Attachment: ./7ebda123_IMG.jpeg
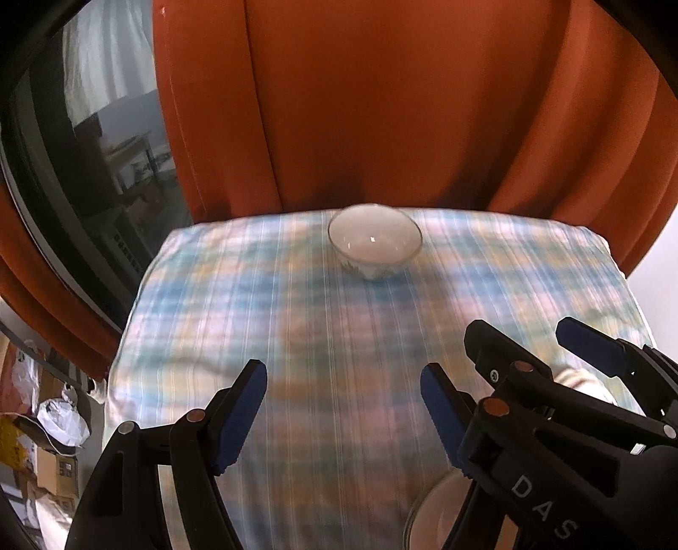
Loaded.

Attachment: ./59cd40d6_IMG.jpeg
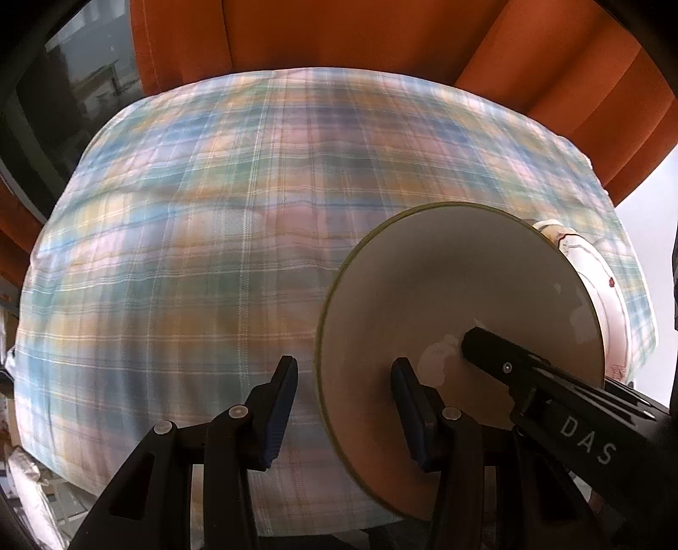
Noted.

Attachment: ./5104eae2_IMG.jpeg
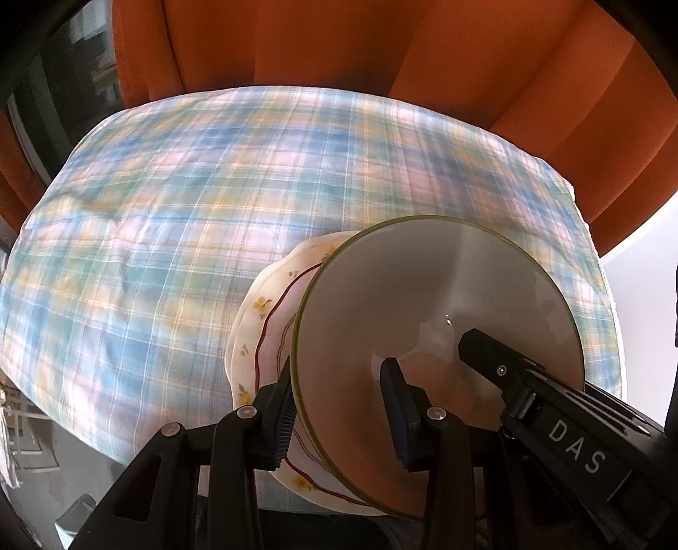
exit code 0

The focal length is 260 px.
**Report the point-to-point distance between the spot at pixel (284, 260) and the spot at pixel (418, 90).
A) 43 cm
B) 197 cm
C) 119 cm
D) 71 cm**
A

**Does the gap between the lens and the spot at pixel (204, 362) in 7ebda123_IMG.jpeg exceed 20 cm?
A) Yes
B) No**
A

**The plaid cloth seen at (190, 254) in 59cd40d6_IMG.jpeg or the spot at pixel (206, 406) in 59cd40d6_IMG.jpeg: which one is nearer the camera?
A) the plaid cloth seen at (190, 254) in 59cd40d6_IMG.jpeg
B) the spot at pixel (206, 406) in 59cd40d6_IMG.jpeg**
B

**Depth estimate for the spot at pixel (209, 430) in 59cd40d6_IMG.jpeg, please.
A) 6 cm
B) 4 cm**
A

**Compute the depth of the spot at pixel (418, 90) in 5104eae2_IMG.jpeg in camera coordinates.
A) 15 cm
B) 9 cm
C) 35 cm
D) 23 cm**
C

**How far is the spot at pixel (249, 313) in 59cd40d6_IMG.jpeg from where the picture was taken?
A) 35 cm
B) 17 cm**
B

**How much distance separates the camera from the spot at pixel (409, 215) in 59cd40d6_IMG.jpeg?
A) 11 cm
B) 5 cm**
A

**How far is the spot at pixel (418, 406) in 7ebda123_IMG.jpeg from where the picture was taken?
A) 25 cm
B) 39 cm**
A

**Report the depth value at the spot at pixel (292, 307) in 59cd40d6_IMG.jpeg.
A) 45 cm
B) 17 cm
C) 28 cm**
B

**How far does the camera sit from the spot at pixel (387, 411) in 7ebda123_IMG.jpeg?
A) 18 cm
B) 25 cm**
B

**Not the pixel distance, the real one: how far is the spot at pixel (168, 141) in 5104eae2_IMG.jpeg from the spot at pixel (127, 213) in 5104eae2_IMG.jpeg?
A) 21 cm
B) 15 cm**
B

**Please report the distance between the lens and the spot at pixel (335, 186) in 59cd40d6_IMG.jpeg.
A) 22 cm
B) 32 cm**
A

